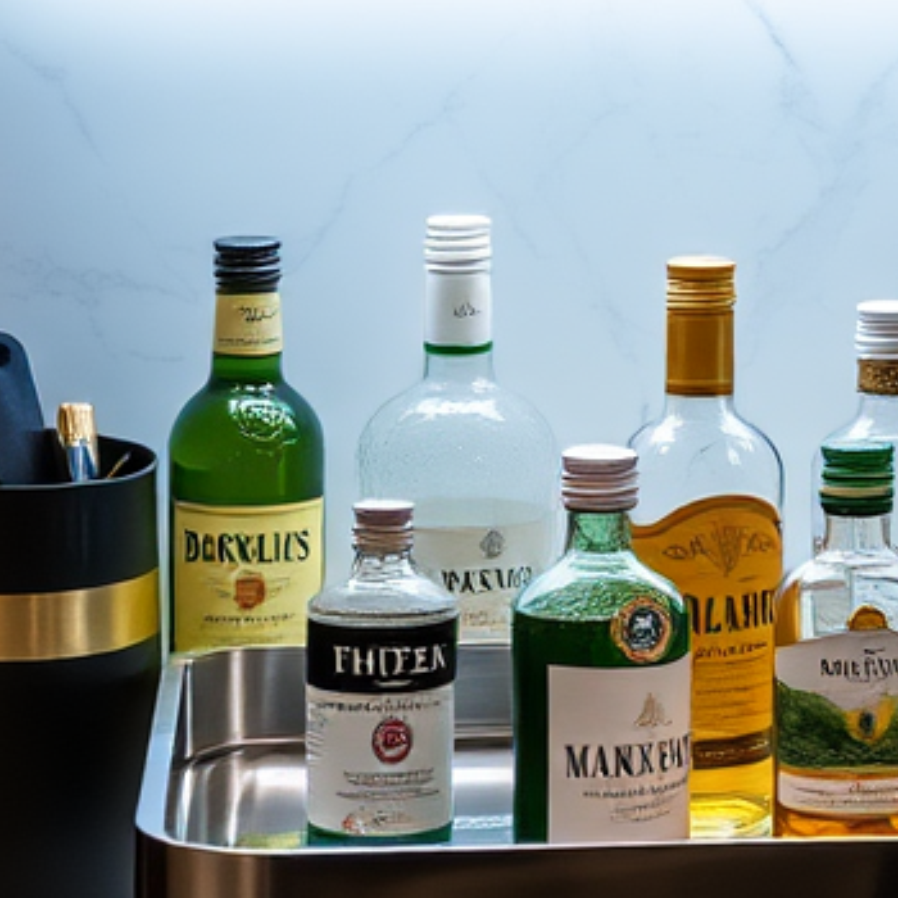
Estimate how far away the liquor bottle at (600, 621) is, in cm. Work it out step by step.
Opposite edges: (603, 445), (600, 843)
Actual span ≈ 18.8 cm
Apparent span = √((603 - 600)² + (843 - 445)²) = 398 px
Focal length ≈ 3330 px
Distance from the camera = focal length × actual span / apparent span = 3330 × 18.8 / 398 = 157.3 cm
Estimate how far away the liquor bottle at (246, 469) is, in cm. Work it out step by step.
Opposite edges: (246, 235), (246, 645)
Actual span ≈ 23.9 cm
Apparent span = 645 - 235 = 410 px
Distance from the camera = focal length × actual span / apparent span = 3330 × 23.9 / 410 = 194.1 cm
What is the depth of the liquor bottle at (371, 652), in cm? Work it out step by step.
Opposite edges: (380, 501), (380, 841)
Actual span ≈ 16.0 cm
Apparent span = 841 - 501 = 340 px
Distance from the camera = focal length × actual span / apparent span = 3330 × 16.0 / 340 = 156.7 cm
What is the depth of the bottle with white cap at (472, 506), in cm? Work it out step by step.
Opposite edges: (436, 215), (485, 735)
Actual span ≈ 30.7 cm
Apparent span = √((485 - 436)² + (735 - 215)²) = 522 px
Distance from the camera = focal length × actual span / apparent span = 3330 × 30.7 / 522 = 195.8 cm
